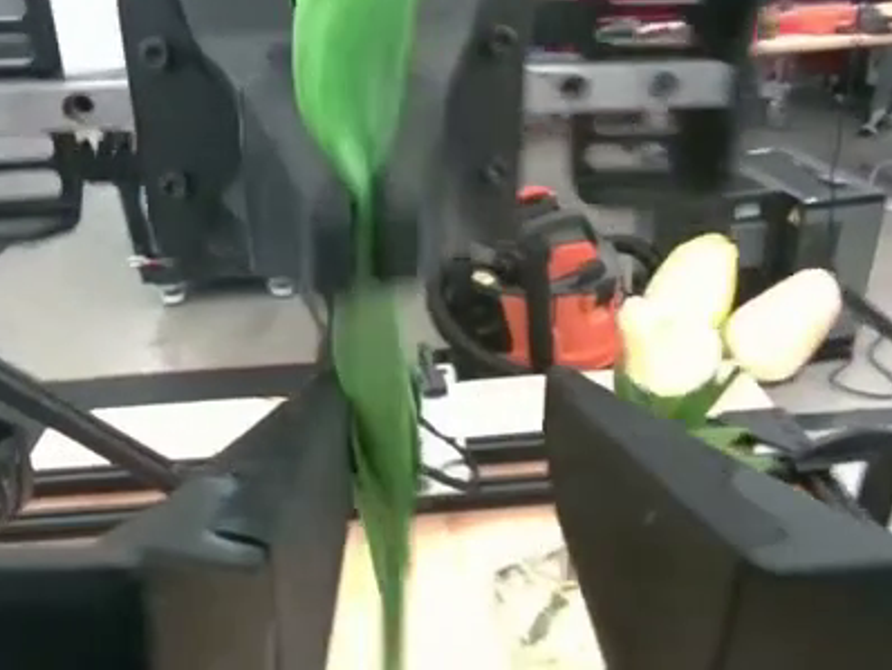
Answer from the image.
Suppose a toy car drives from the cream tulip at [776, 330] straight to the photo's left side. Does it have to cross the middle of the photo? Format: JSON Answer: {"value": "yes"}
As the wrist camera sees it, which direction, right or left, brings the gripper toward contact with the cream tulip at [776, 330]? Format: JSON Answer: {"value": "right"}
